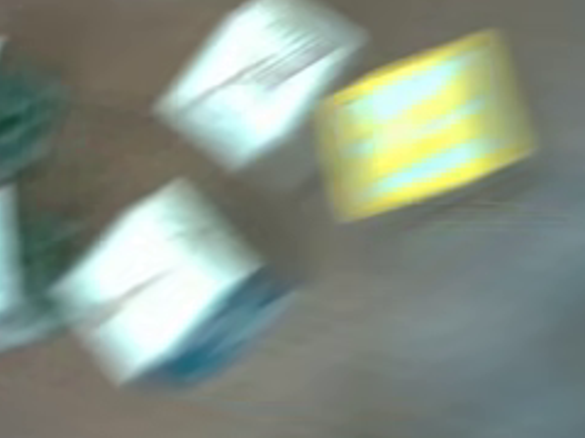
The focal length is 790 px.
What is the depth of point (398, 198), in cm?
16.1
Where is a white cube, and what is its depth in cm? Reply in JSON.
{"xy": [171, 295], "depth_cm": 17.0}
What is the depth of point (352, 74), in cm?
20.2
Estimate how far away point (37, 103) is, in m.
0.22
